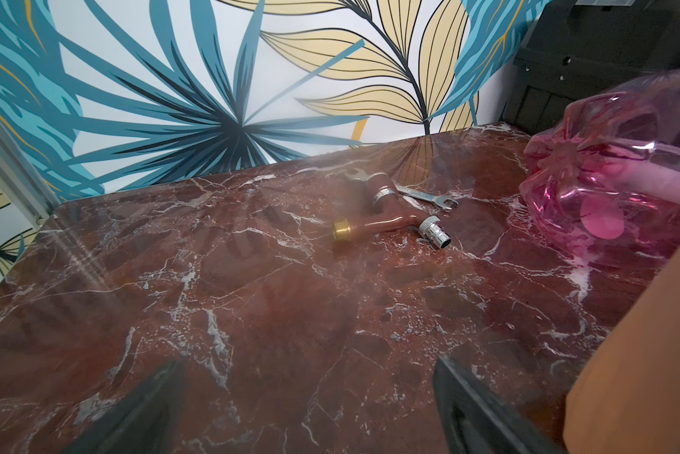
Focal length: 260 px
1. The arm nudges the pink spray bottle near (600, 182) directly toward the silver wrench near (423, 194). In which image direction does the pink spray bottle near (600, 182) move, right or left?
Left
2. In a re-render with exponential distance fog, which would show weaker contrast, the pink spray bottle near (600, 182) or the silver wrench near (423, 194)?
The silver wrench
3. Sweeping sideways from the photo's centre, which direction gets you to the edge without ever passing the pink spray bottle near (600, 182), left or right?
Left
